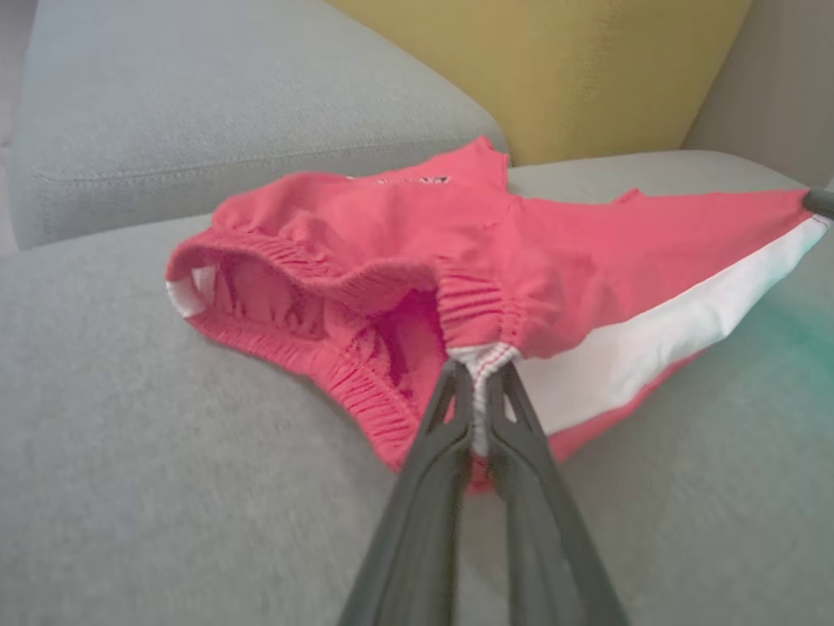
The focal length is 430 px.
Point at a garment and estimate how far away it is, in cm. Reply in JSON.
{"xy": [367, 276], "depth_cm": 15.6}
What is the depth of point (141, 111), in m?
0.397
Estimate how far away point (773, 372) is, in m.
0.249
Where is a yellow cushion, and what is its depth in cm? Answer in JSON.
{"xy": [586, 70], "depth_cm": 53.1}
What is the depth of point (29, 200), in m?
0.349
